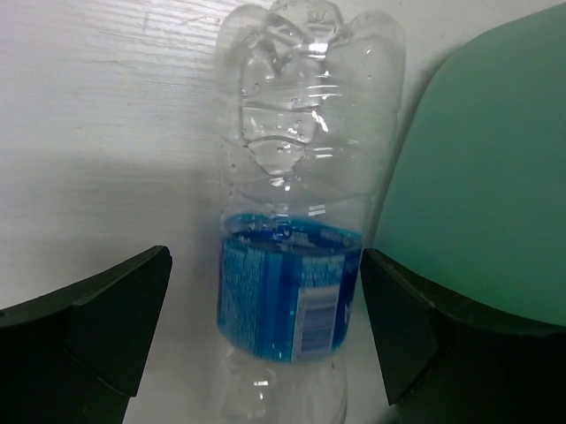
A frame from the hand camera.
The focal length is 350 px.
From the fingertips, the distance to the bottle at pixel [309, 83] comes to 79mm.
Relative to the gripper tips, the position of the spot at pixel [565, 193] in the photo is higher.
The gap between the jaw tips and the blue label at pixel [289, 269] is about 28mm.
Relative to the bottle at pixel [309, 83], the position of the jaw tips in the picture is lower.
